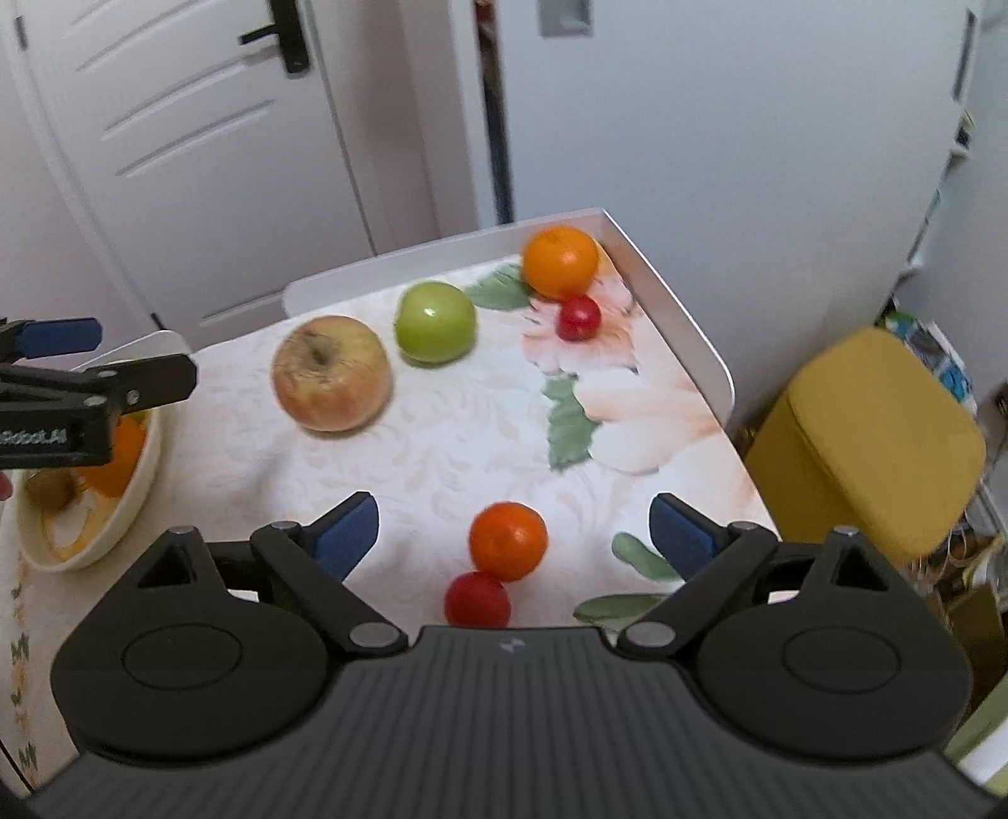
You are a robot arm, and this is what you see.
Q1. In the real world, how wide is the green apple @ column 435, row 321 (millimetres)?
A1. 54 millimetres

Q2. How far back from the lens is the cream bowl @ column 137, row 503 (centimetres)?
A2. 23.7 centimetres

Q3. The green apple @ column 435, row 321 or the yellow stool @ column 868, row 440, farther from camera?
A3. the yellow stool

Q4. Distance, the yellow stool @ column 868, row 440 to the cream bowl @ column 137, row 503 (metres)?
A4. 0.899 metres

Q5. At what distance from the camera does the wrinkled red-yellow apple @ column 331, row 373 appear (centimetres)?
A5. 24.9 centimetres

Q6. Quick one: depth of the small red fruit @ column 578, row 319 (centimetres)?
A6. 30.8 centimetres

